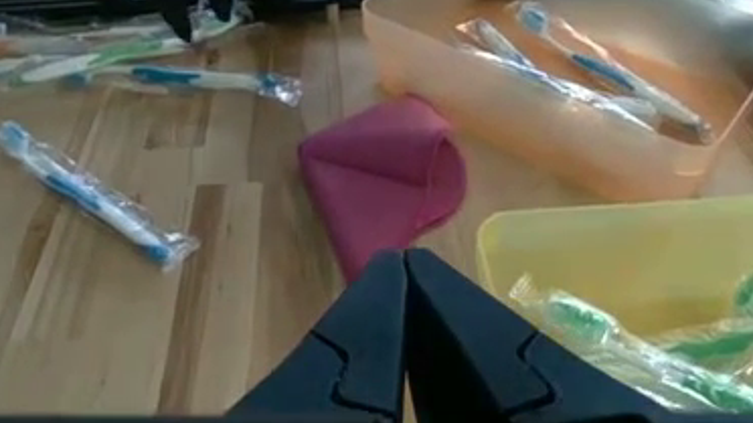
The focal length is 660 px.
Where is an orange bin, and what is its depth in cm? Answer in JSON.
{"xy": [703, 41], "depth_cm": 47.4}
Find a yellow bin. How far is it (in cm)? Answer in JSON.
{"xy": [652, 260], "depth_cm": 32.7}
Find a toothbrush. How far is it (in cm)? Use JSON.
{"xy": [590, 57], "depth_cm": 50.2}
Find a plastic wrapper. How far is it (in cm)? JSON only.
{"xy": [166, 247], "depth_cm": 38.8}
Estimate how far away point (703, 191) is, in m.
0.415
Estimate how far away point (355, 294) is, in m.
0.085
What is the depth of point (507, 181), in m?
0.425
